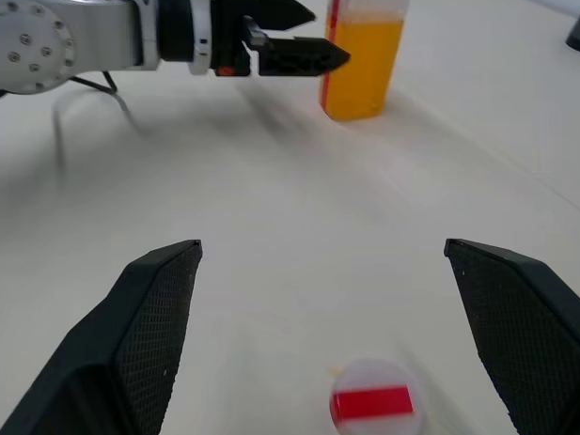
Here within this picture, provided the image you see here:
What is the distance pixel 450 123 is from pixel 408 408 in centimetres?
27.7

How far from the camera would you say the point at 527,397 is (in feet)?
0.230

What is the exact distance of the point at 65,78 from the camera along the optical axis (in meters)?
0.256

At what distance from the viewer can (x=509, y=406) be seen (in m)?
0.075

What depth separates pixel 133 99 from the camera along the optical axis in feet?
1.180

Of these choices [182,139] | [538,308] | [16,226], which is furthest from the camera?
[182,139]

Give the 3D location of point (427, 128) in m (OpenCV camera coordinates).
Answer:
(0.129, -0.084, 0.348)

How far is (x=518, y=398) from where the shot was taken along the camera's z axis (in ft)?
0.238

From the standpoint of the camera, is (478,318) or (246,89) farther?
(246,89)

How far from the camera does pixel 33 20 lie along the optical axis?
22.7cm

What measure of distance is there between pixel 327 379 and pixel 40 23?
0.273 meters

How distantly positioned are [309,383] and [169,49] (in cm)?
25.5

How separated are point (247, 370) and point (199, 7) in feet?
0.810

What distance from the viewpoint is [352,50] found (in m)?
0.305

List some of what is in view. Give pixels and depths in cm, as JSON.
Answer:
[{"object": "white cap", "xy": [376, 404], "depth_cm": 16.6}]

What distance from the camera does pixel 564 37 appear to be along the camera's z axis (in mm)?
536

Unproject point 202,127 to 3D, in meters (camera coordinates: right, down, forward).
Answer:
(-0.078, -0.080, 0.329)

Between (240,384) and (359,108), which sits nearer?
(240,384)
